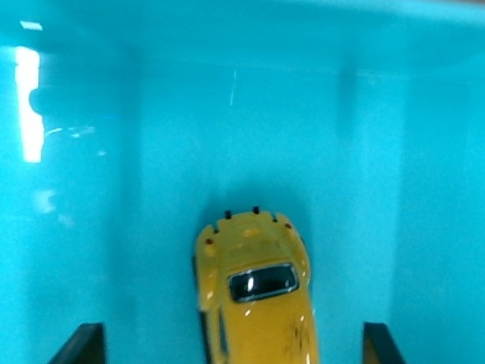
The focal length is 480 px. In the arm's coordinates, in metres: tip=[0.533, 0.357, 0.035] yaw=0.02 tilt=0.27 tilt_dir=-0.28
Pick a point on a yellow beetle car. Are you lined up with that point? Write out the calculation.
Yellow beetle car: at (257, 340)
Where the gripper would land: (234, 336)
Gap right in the picture ≈ 0.006 m
Gap up in the picture ≈ 0.003 m
Picture right, in the arm's axes = (cos(yaw), sin(yaw)) = (cos(0.02), sin(0.02)) = (1.000, 0.020)
Picture up, in the arm's axes = (-sin(yaw), cos(yaw)) = (-0.020, 1.000)
Move = gap right * picture right + gap up * picture up = 0.006 * (1.000, 0.020) + 0.003 * (-0.020, 1.000) = (0.006, 0.003) m
Goal = tip + move = (0.533, 0.357) + (0.006, 0.003) = (0.539, 0.360) m
Distance to move = sqrt(0.006^2 + 0.003^2) = 0.007 m
Lined up (within 0.02 m)? 0.007 < 0.02, so yes
